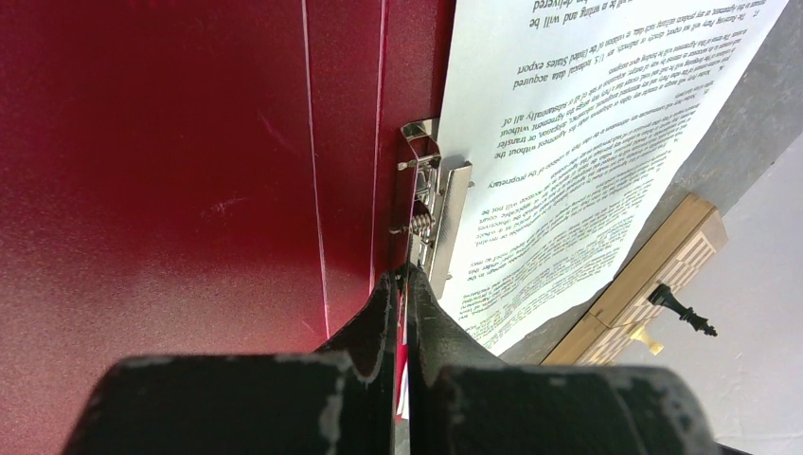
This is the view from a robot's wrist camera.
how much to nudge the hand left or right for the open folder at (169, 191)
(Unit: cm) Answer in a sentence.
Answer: The lateral move that lines the hand up with the open folder at (169, 191) is 4.6 cm left.
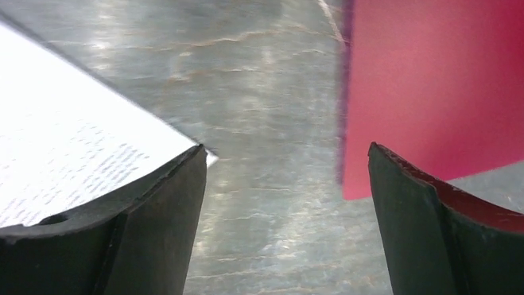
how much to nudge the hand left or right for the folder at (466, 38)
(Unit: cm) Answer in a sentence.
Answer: The lateral move that lines the hand up with the folder at (466, 38) is 12.9 cm right.
